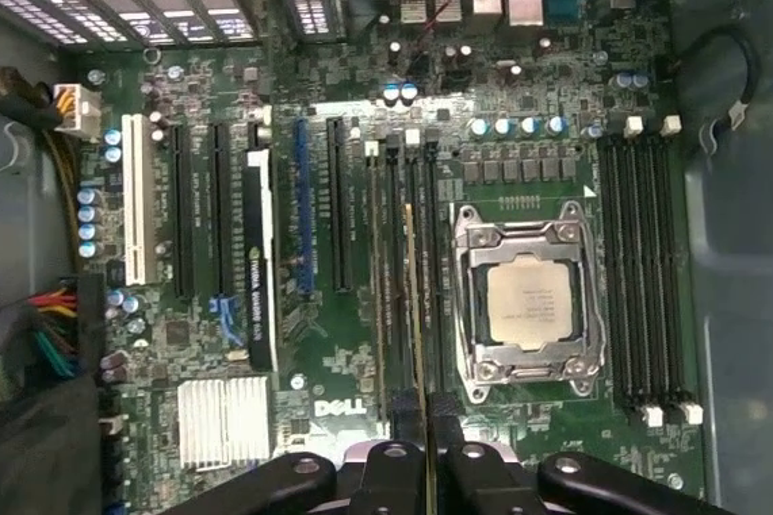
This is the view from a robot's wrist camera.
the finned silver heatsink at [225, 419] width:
4.4 cm
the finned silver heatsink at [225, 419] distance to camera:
26.7 cm
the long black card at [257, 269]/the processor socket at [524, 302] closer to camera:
The long black card
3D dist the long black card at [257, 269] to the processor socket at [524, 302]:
13.9 cm
